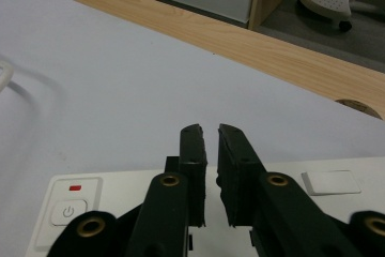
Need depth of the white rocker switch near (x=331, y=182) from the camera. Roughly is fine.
0.13 meters.
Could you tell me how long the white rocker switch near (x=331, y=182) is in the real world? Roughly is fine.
0.03 meters.
